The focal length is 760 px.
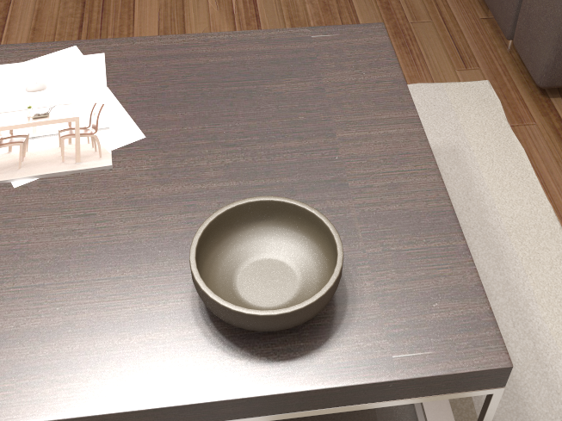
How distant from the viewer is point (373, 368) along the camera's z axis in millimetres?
1055

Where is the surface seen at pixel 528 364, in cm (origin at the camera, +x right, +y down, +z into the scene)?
(55, 34, 169)

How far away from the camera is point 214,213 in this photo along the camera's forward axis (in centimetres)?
114

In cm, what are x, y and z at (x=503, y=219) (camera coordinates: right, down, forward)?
(59, 3, 199)

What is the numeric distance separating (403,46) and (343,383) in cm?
171

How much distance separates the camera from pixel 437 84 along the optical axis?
2.37 metres

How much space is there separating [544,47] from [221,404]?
161 cm

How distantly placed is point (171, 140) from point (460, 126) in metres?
1.14

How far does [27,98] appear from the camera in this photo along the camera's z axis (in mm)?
1440

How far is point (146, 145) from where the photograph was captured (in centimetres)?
136

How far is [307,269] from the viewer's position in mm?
1152

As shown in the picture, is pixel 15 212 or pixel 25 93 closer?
pixel 15 212

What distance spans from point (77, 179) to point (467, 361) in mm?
701

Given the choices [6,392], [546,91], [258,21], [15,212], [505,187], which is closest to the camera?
[6,392]

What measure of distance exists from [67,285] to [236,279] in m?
0.25

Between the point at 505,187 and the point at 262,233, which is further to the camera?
the point at 505,187

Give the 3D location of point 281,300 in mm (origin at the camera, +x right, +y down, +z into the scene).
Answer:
(2, 131, 1120)

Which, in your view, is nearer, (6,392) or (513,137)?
(6,392)

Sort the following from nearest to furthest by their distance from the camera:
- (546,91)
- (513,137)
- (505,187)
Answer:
1. (505,187)
2. (513,137)
3. (546,91)

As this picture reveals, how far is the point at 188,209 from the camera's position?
4.12ft

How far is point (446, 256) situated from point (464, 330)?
136 mm

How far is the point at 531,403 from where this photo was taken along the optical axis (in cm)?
163

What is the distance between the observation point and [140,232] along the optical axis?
122 cm
